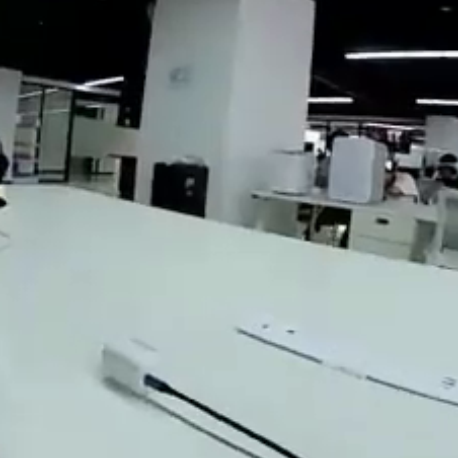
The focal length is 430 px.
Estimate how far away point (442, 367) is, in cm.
39.5
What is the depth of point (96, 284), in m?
0.617
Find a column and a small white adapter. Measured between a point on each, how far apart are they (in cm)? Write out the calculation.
Column: pixel (225, 102), depth ≈ 312.3 cm
Small white adapter: pixel (130, 359), depth ≈ 32.9 cm
Difference in the image plane ≈ 73.0 cm
Depth difference = 312.3 − 32.9 = 279.4 cm
Straight-line distance = √(difference in the image plane² + depth difference²) = √(73.0² + 279.4²) = 288.8 cm
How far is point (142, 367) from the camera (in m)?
0.325
